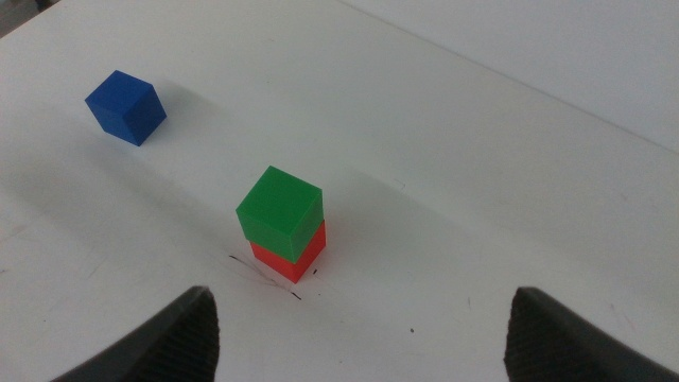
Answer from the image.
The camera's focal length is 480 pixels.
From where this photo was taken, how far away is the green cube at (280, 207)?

38.1 cm

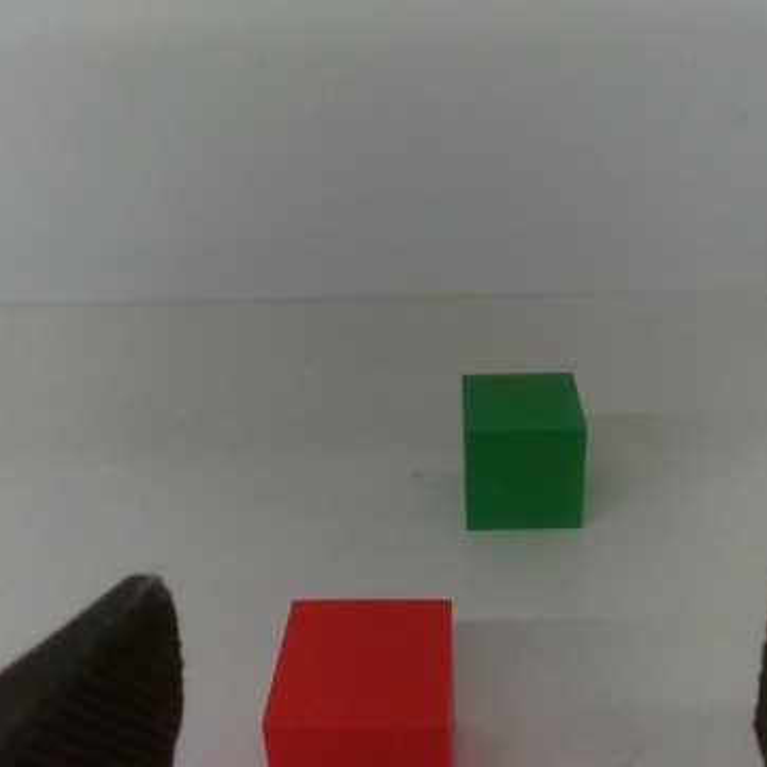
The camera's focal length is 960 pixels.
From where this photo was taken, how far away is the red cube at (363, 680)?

26.8 cm

